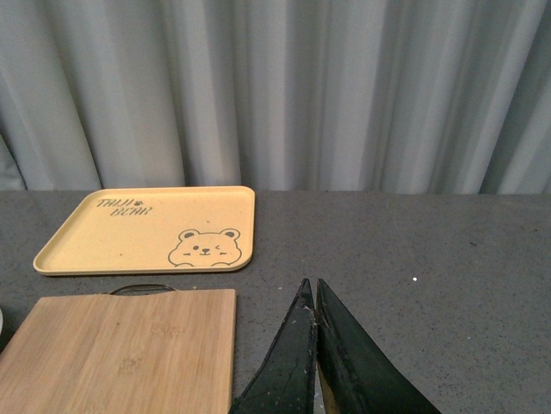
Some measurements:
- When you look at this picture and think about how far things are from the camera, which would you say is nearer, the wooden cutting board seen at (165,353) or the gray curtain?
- The wooden cutting board
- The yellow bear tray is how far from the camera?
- 56.3 centimetres
